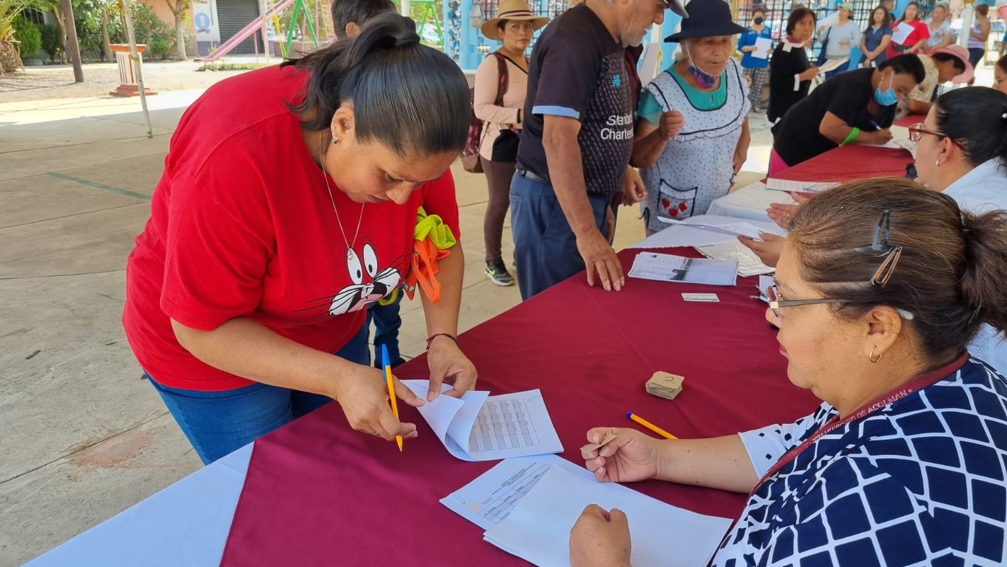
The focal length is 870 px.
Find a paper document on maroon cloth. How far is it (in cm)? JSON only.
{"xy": [488, 423], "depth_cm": 120.1}
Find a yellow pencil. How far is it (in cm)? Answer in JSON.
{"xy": [390, 387], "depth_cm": 108.9}
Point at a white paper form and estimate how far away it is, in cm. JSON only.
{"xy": [578, 492], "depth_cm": 106.5}
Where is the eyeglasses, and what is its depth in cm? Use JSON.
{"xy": [795, 303], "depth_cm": 93.1}
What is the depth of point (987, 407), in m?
0.817
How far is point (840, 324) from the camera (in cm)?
89.6
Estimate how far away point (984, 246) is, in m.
0.842
